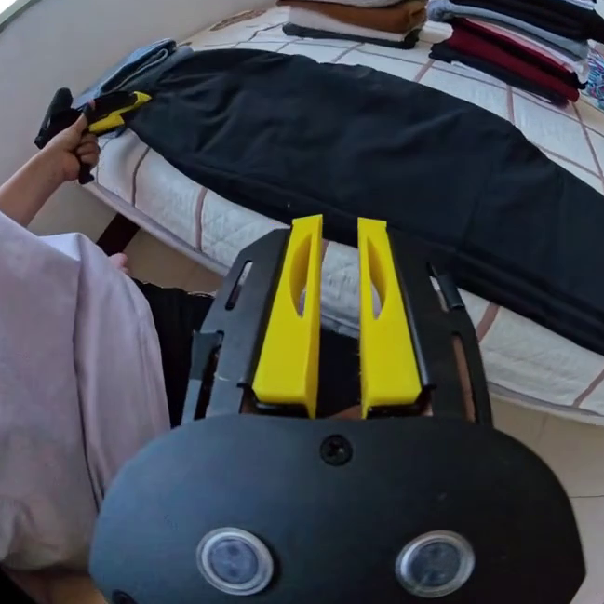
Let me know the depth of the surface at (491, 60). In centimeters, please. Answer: around 29.3 centimeters
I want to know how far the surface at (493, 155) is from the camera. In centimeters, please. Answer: around 23.1 centimeters
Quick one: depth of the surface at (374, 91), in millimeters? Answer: around 298 millimeters
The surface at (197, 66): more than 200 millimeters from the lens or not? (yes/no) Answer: yes
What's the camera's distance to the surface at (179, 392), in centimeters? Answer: around 27.3 centimeters
